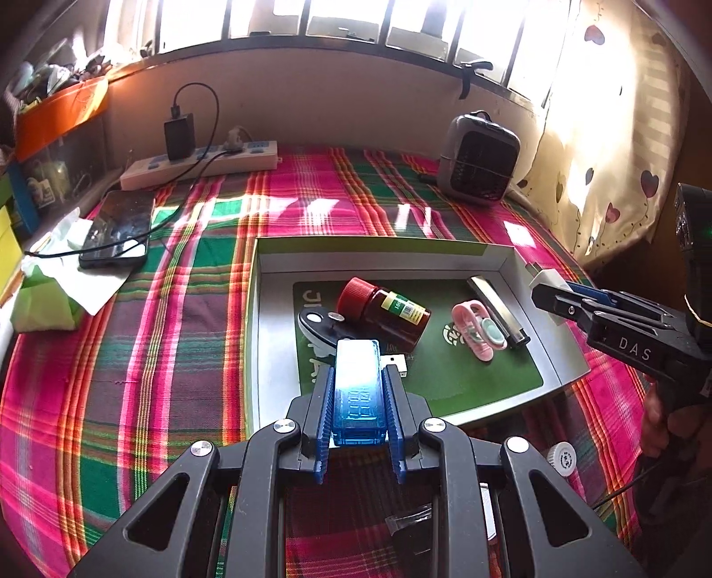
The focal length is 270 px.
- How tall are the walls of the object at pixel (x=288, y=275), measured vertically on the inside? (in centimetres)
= 3.1
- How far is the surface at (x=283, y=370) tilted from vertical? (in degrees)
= 89
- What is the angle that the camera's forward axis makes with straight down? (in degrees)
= 45
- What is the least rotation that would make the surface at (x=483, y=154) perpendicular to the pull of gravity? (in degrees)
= 83
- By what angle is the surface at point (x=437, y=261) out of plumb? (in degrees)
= 10
